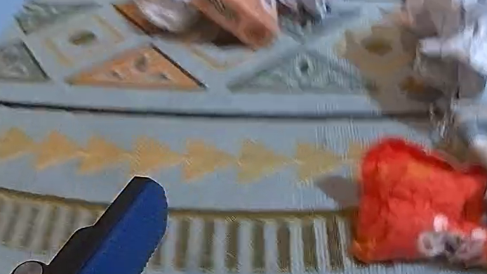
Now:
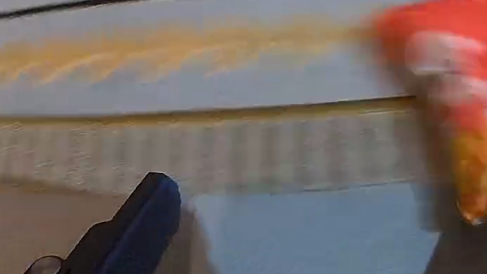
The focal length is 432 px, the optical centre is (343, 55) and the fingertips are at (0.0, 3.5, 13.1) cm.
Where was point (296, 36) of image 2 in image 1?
[248, 159]
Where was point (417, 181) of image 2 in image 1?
[344, 273]
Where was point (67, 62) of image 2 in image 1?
[59, 155]
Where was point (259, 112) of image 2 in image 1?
[218, 213]
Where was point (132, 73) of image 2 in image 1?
[114, 172]
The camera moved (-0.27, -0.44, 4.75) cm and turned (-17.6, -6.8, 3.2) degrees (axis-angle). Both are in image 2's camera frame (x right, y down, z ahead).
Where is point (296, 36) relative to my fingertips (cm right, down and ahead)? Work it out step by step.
Same point in image 1: (248, 159)
Lens distortion: small
Corrected for the turn = (248, 159) rotated by (17.6, 6.8, -3.2) degrees = (305, 27)
Parallax in x = 305 - 296 = 9 px, too small to triangulate
Depth by eye ~ 16.2 cm
Right of the camera = (x - centre x) * depth / focal length = (296 - 343) * 16.2 / 432 = -1.8 cm
Down from the camera = (y - centre y) * depth / focal length = (36 - 55) * 16.2 / 432 = -0.7 cm
Offset = (right, down, depth) - fingertips = (-1.8, -0.7, 16.2) - (0.0, 3.5, 13.1) = (-1.8, -4.2, 3.1) cm
If I closed now, would that point be between the fingertips? no
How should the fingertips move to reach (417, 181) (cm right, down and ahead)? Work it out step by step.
Same point in image 1: (344, 273)
Lens distortion: too large to triangulate
Depth by eye ~ 13.1 cm
Right of the camera ~ 2.3 cm
Down from the camera ~ 4.0 cm
Offset = (right, down, depth) - fingertips = (2.3, 4.0, 13.1) - (0.0, 3.5, 13.1) = (2.3, 0.5, 0.0) cm
If I closed now, would that point be between the fingertips? maybe
